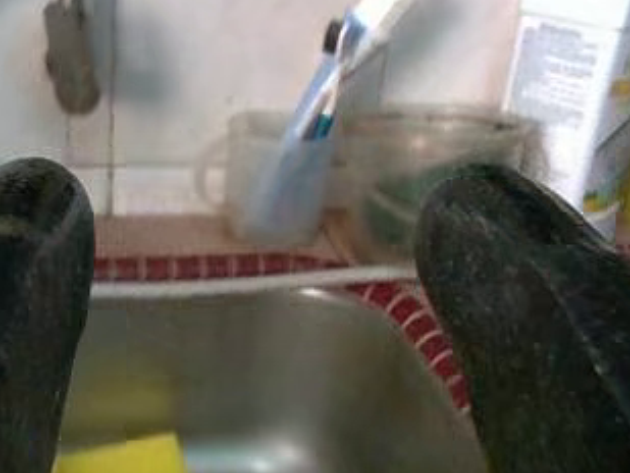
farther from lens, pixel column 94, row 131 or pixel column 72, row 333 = pixel column 94, row 131
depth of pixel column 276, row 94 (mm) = 557
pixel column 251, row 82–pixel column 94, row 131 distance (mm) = 111
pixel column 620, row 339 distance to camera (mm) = 73
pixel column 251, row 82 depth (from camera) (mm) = 549
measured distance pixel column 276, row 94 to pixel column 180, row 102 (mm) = 66
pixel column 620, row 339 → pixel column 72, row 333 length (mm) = 59
